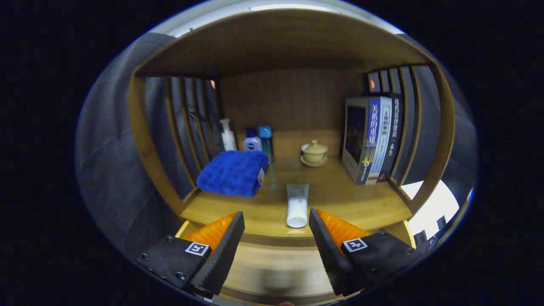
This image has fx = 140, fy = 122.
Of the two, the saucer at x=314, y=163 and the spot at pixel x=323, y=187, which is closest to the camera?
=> spot at pixel x=323, y=187
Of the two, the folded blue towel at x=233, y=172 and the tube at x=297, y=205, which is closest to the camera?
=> tube
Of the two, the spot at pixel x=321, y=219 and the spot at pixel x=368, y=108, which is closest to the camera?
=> spot at pixel x=321, y=219
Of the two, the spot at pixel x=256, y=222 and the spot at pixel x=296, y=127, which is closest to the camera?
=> spot at pixel x=256, y=222
